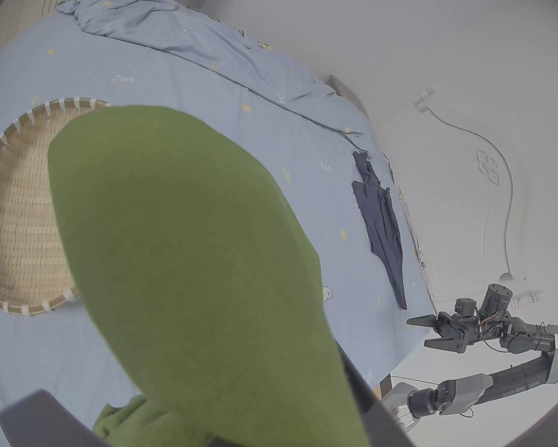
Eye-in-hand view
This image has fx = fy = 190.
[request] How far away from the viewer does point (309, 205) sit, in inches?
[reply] 19.5 inches
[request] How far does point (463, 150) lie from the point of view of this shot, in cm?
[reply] 76.0 centimetres
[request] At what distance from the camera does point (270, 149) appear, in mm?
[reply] 496 millimetres
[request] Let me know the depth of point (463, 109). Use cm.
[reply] 75.8 centimetres
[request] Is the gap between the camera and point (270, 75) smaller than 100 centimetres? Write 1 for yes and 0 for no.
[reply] 1
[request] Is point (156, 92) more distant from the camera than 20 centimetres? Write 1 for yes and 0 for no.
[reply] 1
